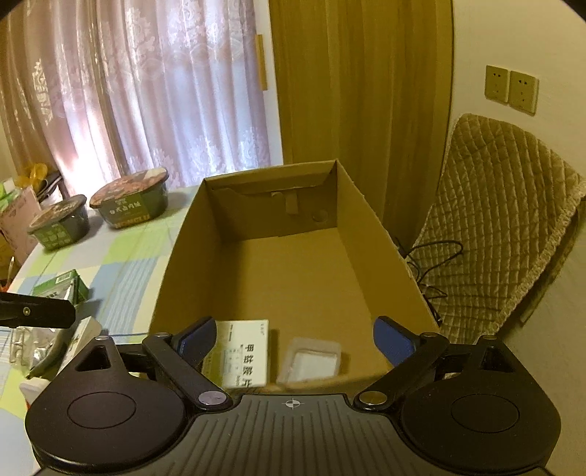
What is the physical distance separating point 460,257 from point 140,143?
163.2 centimetres

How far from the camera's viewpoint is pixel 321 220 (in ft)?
1.55

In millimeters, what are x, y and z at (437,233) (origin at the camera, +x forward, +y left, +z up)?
(724, -420, 59)

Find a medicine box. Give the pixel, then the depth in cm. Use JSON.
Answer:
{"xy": [242, 352], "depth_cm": 27.8}

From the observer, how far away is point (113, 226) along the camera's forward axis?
1.791 ft

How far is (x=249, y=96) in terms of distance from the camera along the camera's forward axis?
4.166 feet

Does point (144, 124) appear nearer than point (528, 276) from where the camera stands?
No

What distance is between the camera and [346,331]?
0.33 m

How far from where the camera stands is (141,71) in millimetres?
1058

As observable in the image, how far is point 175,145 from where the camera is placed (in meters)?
1.40

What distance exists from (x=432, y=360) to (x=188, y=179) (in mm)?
1704

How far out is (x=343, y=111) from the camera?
0.62 metres

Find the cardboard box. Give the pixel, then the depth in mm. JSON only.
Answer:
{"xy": [256, 256], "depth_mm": 447}

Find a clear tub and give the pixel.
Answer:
(311,361)

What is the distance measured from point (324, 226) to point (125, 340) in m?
0.38

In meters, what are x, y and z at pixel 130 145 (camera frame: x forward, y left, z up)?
(1.302, 0.949, 0.630)

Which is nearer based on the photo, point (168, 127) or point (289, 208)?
point (289, 208)

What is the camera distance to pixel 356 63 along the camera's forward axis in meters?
0.54

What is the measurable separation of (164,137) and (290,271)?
4.513 ft

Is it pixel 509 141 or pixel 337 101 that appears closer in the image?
pixel 509 141
